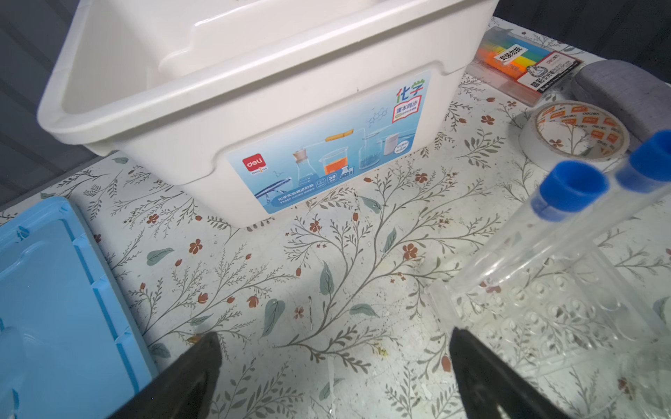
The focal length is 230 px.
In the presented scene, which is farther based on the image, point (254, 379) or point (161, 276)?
point (161, 276)

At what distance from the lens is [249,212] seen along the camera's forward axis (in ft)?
0.81

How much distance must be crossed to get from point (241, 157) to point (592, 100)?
0.41 meters

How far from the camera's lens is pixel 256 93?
14.7cm

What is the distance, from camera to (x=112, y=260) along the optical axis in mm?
281

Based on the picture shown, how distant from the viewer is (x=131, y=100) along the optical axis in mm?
121

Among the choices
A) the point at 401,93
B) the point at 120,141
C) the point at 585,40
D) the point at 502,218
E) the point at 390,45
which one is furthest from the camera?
the point at 585,40

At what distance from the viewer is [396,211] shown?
266 mm

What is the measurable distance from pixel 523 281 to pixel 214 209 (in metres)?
0.30

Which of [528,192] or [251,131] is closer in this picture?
[251,131]

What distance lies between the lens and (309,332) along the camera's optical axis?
21.9 cm

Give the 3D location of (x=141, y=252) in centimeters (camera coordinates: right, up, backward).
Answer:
(-23.3, -4.7, -28.1)

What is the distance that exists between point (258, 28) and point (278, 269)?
281 mm

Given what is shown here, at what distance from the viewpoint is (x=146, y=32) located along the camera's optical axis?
257mm

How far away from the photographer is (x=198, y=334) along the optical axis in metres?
0.23

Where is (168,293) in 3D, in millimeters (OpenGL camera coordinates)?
(-179, -84, -253)

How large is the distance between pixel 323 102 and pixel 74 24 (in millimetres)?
201
